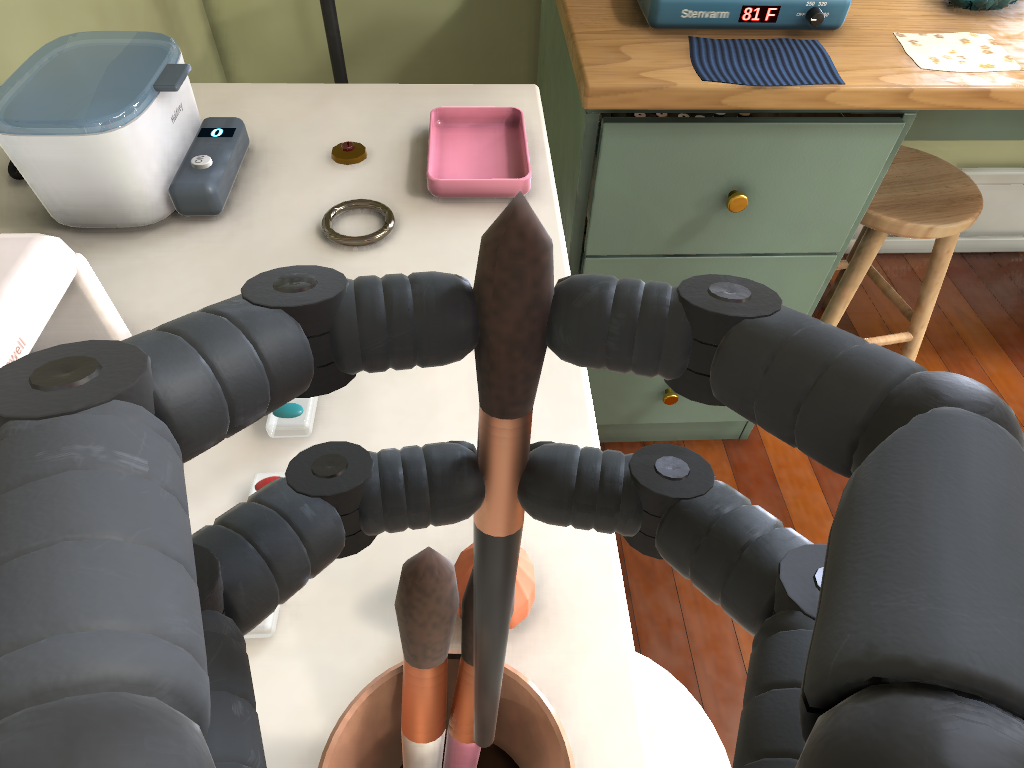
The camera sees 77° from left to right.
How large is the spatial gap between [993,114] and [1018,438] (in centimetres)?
179.5

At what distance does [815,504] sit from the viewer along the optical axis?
124.7 cm

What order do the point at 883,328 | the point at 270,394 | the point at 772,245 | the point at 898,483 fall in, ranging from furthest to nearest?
the point at 883,328 → the point at 772,245 → the point at 270,394 → the point at 898,483

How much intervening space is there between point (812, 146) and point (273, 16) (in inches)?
41.22

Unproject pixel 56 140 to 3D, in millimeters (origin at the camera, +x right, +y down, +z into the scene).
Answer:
(-320, -171, 452)

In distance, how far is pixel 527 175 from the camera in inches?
21.72

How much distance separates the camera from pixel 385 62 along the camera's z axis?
1341mm

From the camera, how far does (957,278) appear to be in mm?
1704

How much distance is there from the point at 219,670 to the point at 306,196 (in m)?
0.530

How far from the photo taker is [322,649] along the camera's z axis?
31.2cm

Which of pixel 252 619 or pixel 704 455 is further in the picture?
pixel 704 455

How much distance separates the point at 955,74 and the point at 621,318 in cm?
92.2

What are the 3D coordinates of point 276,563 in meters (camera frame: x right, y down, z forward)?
(-0.038, 0.029, 0.105)

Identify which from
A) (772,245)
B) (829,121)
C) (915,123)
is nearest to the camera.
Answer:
(829,121)

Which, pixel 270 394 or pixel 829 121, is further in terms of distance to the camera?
pixel 829 121

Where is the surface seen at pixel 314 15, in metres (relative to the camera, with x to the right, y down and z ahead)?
(-0.388, -0.724, 1.266)

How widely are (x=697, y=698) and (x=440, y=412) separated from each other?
2.759 ft

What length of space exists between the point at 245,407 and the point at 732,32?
93.8 centimetres

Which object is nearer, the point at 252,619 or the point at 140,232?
the point at 252,619

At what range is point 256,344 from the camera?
8.9 cm

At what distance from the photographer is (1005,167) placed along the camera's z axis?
1.612 m

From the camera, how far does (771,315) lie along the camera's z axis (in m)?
0.096

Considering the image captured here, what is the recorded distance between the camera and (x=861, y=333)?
1559 mm
